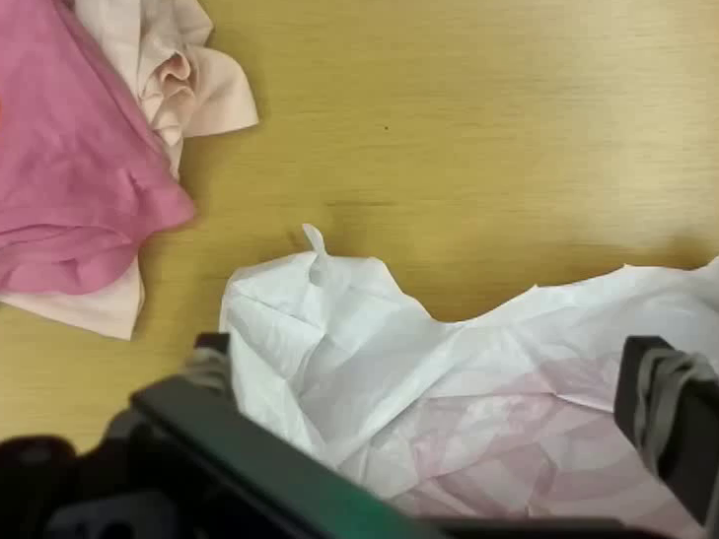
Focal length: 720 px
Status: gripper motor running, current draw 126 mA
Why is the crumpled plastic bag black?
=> The crumpled plastic bag isn't black; it's white with some pinkish areas.
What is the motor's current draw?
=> The gripper motor is drawing 126 mA.
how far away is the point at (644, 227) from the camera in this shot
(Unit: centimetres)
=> I'd say 44.9 cm.
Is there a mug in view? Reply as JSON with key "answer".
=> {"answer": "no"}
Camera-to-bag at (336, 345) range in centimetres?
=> It's roughly 44.2 cm from the lens.
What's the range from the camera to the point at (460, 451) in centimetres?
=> That's 46.1 cm.
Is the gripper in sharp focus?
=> No, the gripper parts at the bottom look blurry.
